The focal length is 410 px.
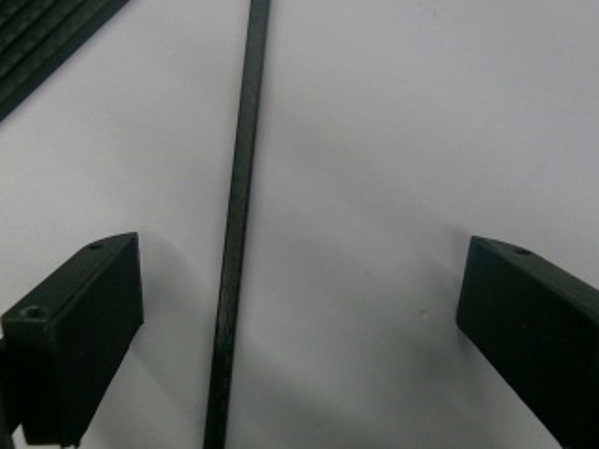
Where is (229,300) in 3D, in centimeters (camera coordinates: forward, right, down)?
(10.2, -1.8, 1.9)

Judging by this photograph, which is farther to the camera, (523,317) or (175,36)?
(175,36)

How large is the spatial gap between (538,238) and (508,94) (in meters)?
0.041

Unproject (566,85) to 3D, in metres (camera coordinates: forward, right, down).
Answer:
(0.123, 0.075, -0.040)

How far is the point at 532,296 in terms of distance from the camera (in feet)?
0.238

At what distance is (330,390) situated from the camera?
3.95 inches

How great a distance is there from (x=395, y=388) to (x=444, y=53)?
0.093 metres

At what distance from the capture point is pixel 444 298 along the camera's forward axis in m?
0.107

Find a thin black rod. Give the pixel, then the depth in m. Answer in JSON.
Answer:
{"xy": [238, 216], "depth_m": 0.106}

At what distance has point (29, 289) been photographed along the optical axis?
0.319ft

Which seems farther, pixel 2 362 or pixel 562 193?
pixel 562 193

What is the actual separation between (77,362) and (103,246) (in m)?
0.025

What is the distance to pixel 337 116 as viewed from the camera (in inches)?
4.50

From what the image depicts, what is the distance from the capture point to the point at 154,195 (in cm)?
10.5

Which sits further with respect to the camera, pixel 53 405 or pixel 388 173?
pixel 388 173

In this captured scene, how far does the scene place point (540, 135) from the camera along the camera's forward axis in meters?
0.119

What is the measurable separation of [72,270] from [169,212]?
0.038 metres

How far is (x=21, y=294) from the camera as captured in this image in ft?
0.317
